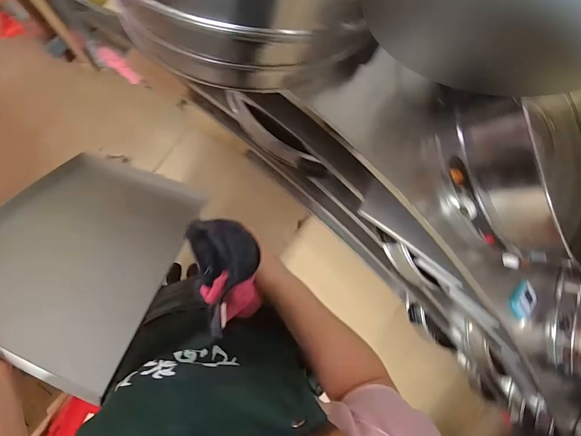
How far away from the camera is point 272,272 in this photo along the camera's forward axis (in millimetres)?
420

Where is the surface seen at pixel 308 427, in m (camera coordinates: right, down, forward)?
(0.021, 0.147, 0.224)

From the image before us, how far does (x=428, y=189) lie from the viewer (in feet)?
2.452

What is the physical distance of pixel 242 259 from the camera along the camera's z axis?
389mm

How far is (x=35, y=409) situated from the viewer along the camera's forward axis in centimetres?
78.5

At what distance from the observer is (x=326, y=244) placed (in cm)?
152.7

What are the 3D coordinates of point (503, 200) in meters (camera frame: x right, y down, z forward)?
(0.393, -0.043, 0.561)

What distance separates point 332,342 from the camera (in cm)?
42.0

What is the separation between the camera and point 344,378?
41.8cm

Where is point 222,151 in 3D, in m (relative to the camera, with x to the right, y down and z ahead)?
(-0.246, -0.250, 1.306)

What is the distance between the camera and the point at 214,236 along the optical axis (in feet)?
1.269

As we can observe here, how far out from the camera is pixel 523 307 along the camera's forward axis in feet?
2.442
